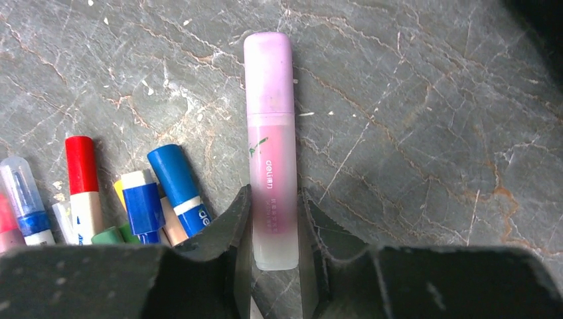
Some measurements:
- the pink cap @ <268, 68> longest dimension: 4 cm
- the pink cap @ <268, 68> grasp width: 2 cm
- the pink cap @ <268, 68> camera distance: 14 cm
